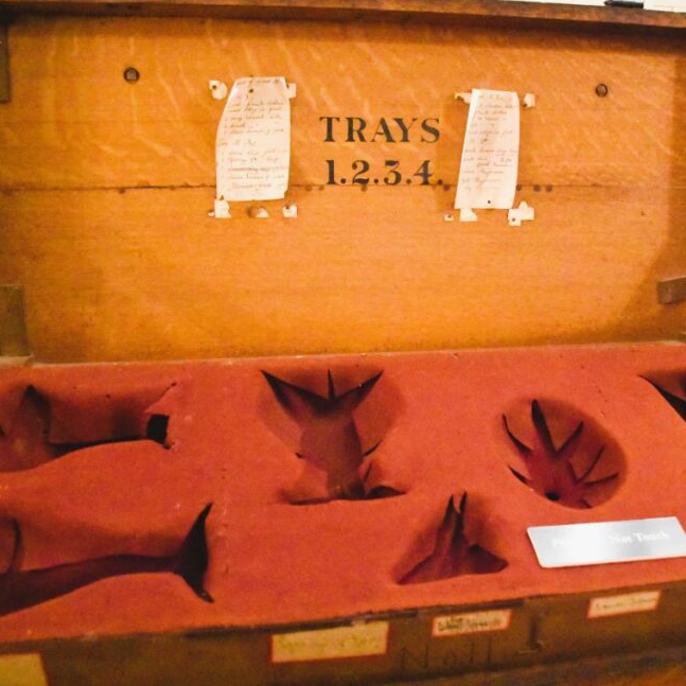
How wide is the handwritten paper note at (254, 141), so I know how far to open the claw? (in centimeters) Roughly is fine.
8 cm

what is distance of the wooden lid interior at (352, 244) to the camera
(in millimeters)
957 mm

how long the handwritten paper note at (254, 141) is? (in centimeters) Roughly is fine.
14 cm

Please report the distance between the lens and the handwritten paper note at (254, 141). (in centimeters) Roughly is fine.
91 cm

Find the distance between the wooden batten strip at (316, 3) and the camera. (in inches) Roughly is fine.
33 in

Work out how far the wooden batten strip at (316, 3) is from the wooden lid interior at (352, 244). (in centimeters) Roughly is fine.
28 cm

